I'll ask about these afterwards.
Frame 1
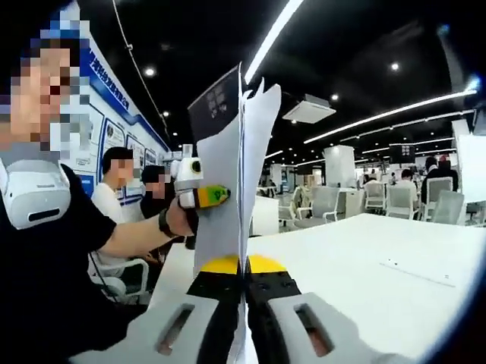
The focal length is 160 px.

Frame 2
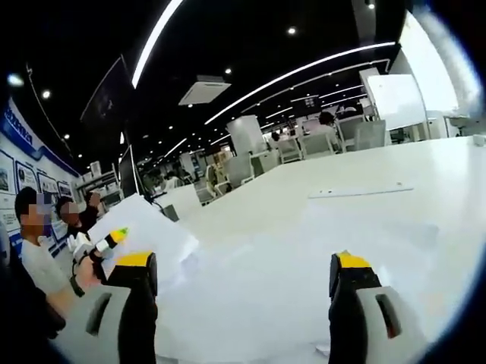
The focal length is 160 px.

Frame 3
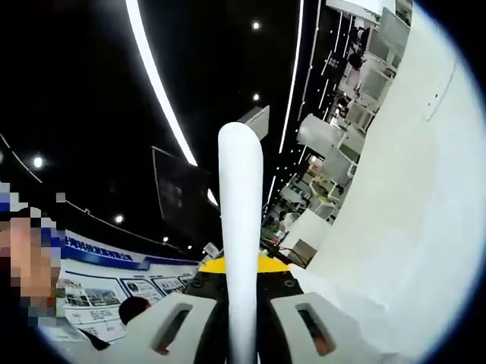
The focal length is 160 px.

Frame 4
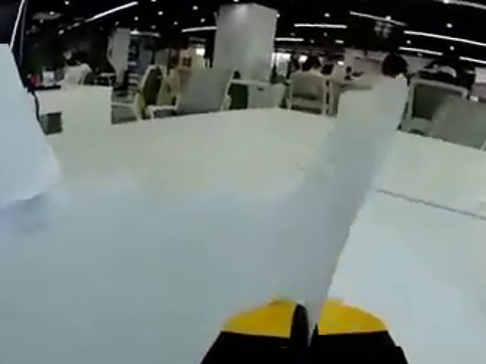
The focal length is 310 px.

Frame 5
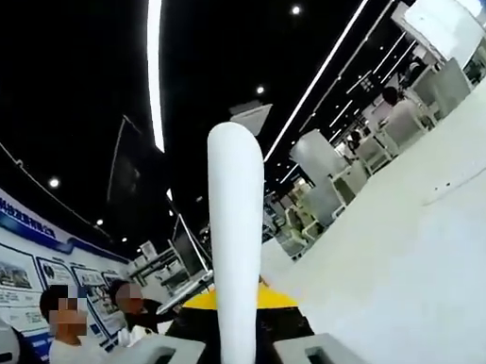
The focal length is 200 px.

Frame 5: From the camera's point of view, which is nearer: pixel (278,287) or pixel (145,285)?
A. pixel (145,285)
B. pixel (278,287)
B
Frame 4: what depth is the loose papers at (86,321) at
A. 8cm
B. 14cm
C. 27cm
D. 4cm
B
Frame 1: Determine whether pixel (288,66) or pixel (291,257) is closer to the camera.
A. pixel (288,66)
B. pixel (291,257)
B
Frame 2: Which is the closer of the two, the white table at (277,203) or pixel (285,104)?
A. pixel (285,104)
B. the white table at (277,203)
B
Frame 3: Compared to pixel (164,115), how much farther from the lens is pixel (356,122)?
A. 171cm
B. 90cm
B
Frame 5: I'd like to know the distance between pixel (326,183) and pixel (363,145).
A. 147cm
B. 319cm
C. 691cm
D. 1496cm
A
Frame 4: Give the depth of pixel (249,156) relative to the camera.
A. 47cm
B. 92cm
A
